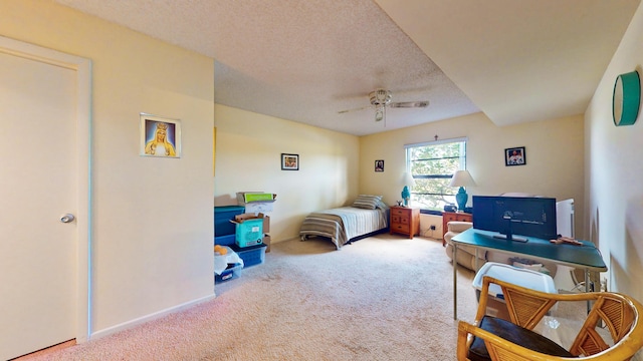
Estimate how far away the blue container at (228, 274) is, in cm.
274.9
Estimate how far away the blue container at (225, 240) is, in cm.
322.5
